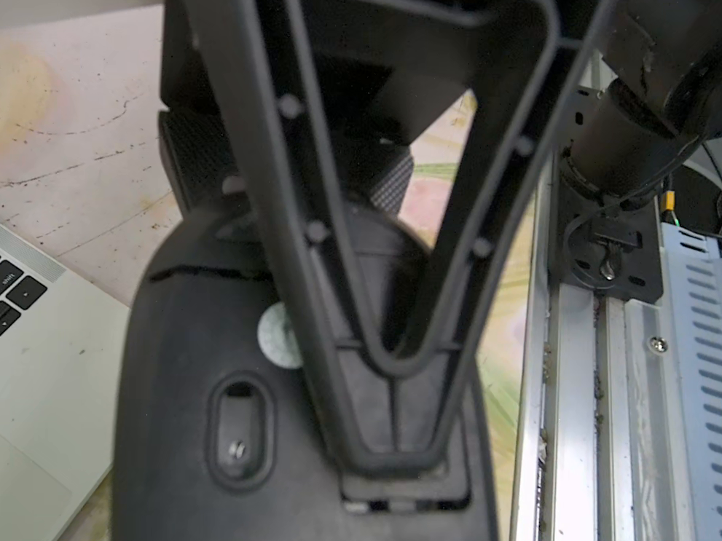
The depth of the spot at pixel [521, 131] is 8 centimeters.
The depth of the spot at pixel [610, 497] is 27 centimeters.
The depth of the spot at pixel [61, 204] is 30 centimeters.
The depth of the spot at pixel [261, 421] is 7 centimeters.
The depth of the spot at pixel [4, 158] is 32 centimeters.
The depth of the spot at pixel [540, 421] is 29 centimeters.
